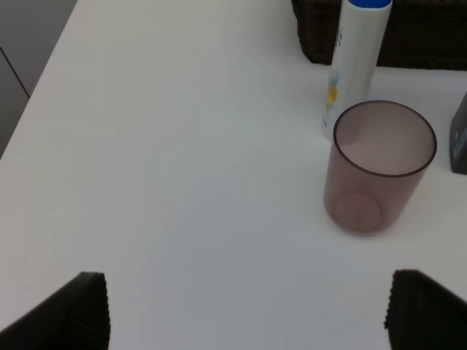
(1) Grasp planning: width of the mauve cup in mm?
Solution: 67
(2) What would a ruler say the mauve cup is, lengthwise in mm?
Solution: 107
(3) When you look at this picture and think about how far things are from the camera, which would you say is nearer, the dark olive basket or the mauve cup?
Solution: mauve cup
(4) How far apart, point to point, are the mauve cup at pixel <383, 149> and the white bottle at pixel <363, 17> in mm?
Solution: 106
